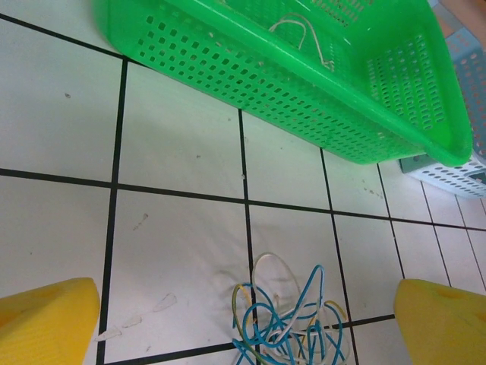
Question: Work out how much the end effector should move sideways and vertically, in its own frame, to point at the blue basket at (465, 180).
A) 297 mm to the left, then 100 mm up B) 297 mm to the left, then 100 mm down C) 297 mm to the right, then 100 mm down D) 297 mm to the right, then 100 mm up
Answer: C) 297 mm to the right, then 100 mm down

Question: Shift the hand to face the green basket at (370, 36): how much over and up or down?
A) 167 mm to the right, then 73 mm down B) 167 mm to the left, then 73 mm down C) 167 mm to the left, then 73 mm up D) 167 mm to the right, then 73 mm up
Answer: D) 167 mm to the right, then 73 mm up

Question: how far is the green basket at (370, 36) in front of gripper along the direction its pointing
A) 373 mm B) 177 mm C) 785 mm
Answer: A) 373 mm

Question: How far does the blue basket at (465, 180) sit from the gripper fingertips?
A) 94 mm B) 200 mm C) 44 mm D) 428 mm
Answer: D) 428 mm

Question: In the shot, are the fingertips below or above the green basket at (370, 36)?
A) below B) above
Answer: A) below

